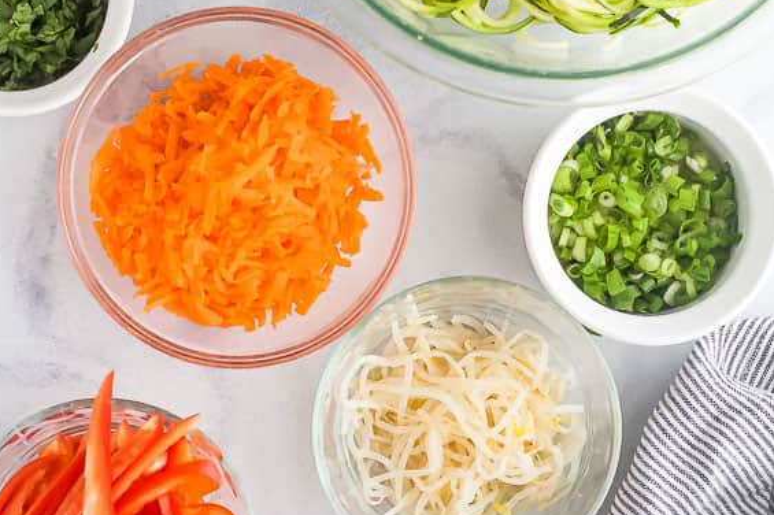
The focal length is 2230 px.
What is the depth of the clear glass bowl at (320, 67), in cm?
76.6
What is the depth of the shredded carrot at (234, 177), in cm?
72.7
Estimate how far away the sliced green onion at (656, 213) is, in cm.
77.2
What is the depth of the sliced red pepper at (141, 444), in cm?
73.9
